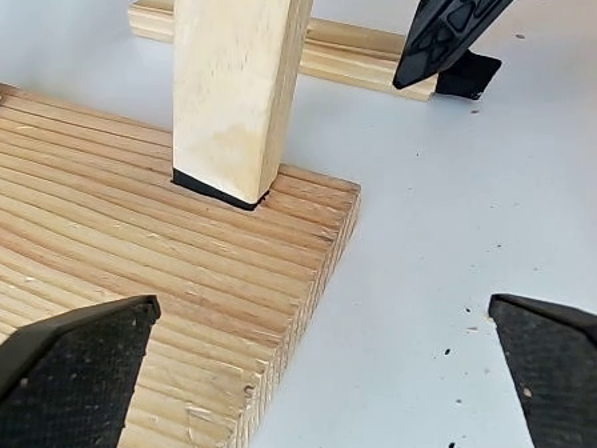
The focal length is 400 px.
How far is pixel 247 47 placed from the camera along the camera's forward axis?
0.138 m

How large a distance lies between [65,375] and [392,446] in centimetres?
9.7

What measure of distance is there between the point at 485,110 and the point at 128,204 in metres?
0.217

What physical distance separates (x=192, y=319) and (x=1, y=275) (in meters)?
0.072

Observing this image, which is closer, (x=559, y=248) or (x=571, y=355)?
(x=571, y=355)

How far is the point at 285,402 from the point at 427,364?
0.052m

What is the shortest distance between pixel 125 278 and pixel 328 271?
0.074m

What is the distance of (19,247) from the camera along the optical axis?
15.4 cm

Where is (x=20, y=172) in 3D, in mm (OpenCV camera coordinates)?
(-120, -21, 183)

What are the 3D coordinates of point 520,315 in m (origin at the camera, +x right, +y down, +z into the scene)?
(0.047, 0.019, 0.083)

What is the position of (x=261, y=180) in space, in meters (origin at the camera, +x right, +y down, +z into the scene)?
(-0.014, -0.017, 0.164)

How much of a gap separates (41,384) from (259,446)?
3.09 inches

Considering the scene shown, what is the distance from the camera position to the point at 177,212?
165 millimetres

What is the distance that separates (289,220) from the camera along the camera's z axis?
0.534 feet

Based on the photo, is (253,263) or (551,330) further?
(253,263)

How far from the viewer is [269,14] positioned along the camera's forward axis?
0.131m

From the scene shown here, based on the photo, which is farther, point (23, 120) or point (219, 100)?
point (23, 120)

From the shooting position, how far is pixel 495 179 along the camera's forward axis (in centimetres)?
21.3

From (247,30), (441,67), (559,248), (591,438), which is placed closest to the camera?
(591,438)

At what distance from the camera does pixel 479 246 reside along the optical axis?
0.180m

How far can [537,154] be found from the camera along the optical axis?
0.753 ft

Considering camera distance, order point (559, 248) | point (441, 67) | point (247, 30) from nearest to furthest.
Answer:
1. point (247, 30)
2. point (559, 248)
3. point (441, 67)

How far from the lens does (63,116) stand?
0.704 ft
